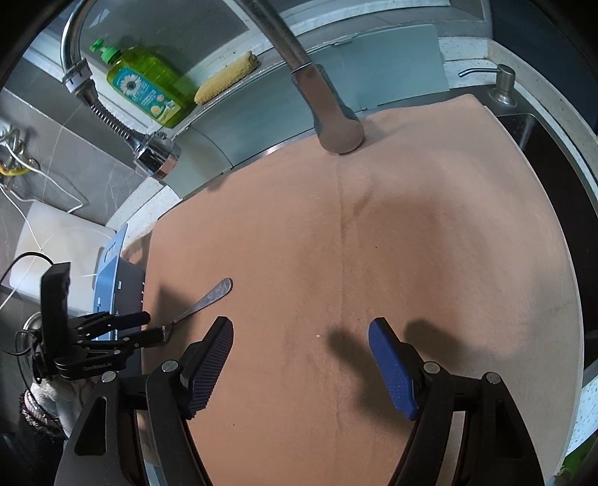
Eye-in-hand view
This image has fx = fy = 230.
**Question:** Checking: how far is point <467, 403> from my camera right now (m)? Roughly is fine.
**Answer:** The depth is 0.05 meters.

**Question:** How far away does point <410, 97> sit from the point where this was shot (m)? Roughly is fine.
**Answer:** I'd say 0.23 meters.

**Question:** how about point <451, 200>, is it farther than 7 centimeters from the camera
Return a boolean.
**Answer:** True

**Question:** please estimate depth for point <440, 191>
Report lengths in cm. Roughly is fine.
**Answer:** Somewhere near 15 centimeters.

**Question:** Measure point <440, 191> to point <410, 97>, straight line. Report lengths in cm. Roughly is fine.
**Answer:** Best guess: 19 centimeters.

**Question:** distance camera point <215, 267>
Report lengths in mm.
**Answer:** It's roughly 242 millimeters from the lens.

